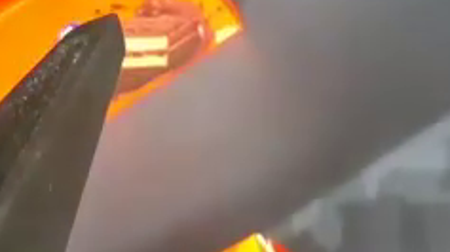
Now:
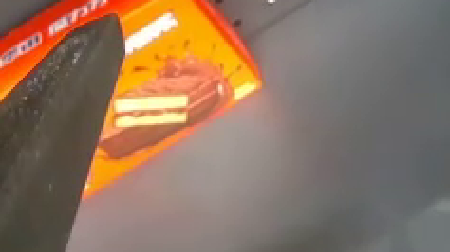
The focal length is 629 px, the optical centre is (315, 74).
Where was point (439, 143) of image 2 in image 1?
[420, 76]
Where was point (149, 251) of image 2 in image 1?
[131, 192]
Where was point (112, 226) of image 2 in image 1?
[95, 170]
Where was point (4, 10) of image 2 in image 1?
out of view
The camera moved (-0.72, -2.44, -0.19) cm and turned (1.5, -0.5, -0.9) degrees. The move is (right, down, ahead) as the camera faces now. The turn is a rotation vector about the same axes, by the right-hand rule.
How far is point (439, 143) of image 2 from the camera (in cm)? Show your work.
In image 1: (420, 76)
Lens distortion: small
Without the rotation = (420, 76) rotated by (-1.5, 0.5, 0.9) degrees = (426, 94)
Disparity in y = 94 - 143 = -49 px
Pixels from centre = 94 - 74 = 20 px
Depth = (focal length * move down - pixels from centre * move ahead) / disparity = (629 * (-2.44) - 20 * (-0.19)) / (-49) = (-1534.76 - (-3.8)) / (-49) = -1530.96 / (-49) = 31.2 cm
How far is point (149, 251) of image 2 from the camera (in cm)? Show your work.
In image 1: (131, 192)
Lens distortion: small
Without the rotation = (131, 192) rotated by (-1.5, 0.5, 0.9) degrees = (134, 206)
Disparity in y = 206 - 251 = -45 px
Pixels from centre = 206 - 74 = 132 px
Depth = (focal length * move down - pixels from centre * move ahead) / disparity = (629 * (-2.44) - 132 * (-0.19)) / (-45) = (-1534.76 - (-25.08)) / (-45) = -1509.68 / (-45) = 33.5 cm
